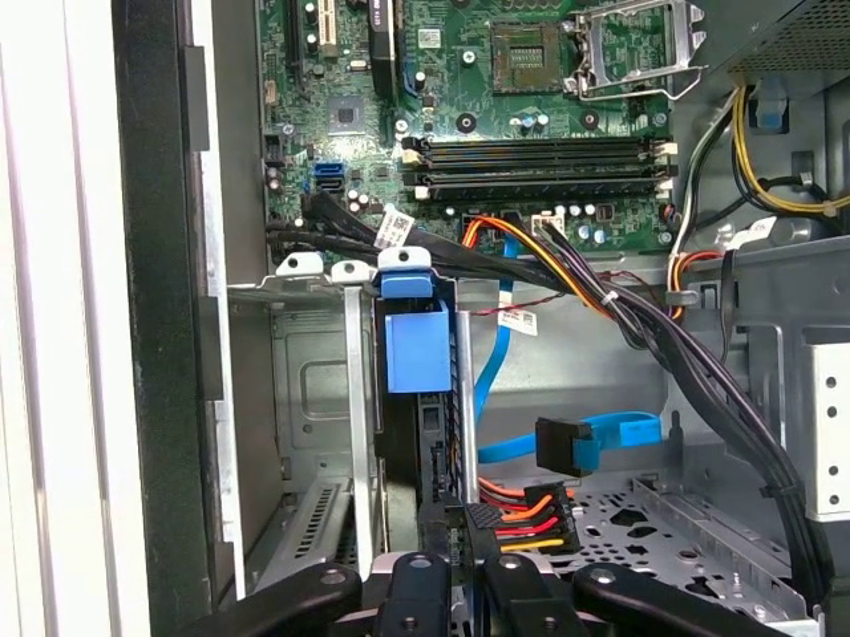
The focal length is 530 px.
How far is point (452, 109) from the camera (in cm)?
31.5
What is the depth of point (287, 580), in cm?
10.4
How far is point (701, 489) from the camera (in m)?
0.31
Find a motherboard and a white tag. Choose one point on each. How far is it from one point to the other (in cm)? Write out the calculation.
Motherboard: pixel (438, 109), depth ~ 31.5 cm
White tag: pixel (514, 319), depth ~ 27.4 cm
Difference across the image ~ 13.2 cm
Depth difference = 31.5 - 27.4 = 4.1 cm
Distance = sqrt(difference across the image**2 + depth difference**2) = sqrt(13.2**2 + 4.1**2) = 13.8 cm
